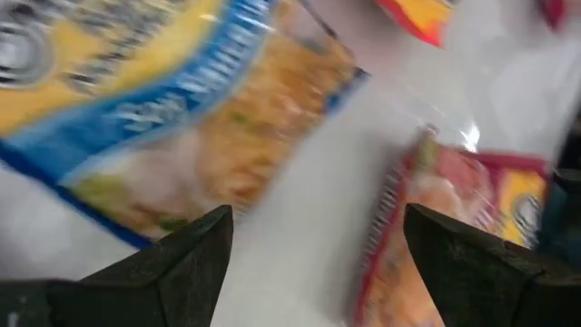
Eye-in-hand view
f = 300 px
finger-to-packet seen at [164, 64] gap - 3.1 inches.
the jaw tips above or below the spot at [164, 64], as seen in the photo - Below.
